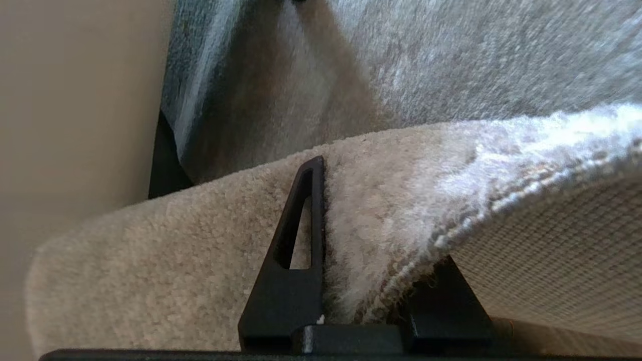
* **point (125, 18) compared to point (210, 27), nearer:** Point (125, 18).
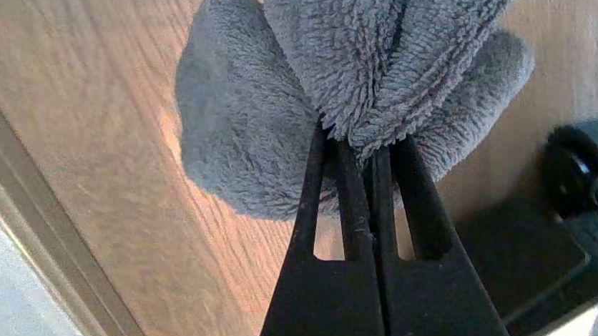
* **point (505, 194) compared to point (552, 20), nearer:** Point (552, 20).
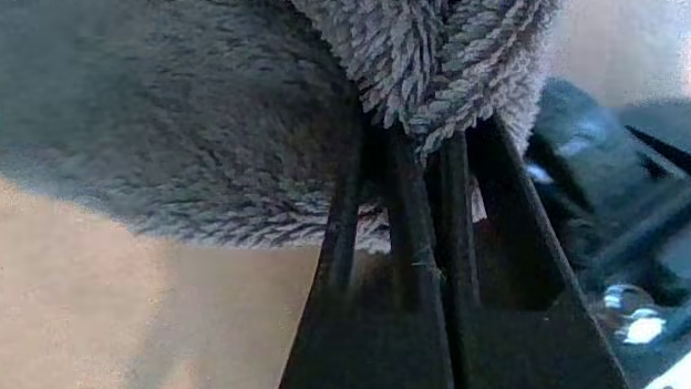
* **point (615, 280) compared to point (22, 217), nearer:** Point (22, 217).
